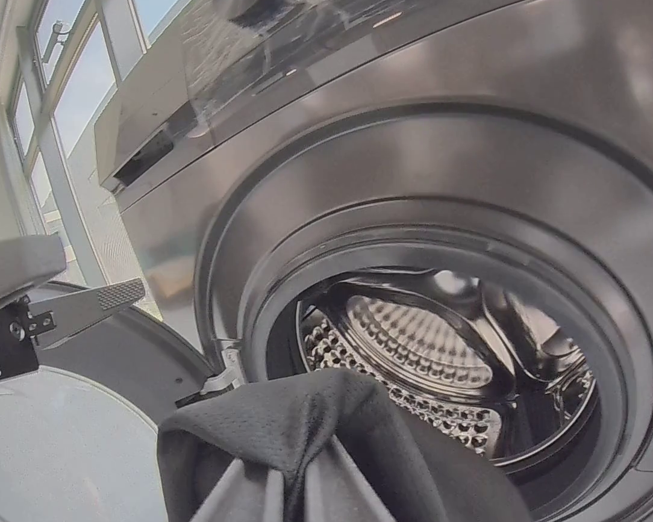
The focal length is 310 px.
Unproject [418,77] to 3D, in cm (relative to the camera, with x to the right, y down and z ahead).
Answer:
(4.6, -8.7, 13.6)

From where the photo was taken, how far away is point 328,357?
566 millimetres

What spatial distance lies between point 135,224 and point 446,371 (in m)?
0.56

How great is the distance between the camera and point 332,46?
0.14 m

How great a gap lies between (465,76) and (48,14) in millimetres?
2908

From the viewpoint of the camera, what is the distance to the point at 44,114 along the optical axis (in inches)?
72.13

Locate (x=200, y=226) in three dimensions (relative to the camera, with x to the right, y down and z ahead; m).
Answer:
(-0.108, -0.030, 0.253)

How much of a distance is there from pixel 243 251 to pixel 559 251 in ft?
0.72

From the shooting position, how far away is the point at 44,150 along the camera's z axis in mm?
1868

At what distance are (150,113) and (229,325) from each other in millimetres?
213

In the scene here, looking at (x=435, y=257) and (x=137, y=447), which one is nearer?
(x=435, y=257)

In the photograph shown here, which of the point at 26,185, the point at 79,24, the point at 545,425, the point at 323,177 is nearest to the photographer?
the point at 323,177

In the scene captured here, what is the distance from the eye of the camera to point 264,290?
0.825 feet

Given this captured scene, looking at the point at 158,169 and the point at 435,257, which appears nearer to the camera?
the point at 435,257

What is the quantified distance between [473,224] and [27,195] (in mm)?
4145

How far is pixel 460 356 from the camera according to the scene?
53.0 cm

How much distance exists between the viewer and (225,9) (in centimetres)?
14.7

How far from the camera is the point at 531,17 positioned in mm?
102

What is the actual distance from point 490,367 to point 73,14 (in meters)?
2.51

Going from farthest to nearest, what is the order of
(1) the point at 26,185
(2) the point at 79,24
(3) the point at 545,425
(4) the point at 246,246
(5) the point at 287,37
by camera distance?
(1) the point at 26,185
(2) the point at 79,24
(3) the point at 545,425
(4) the point at 246,246
(5) the point at 287,37

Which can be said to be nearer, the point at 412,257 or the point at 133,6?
the point at 412,257

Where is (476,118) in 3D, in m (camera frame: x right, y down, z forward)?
(0.073, -0.067, 0.137)

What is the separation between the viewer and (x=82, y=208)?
2012mm
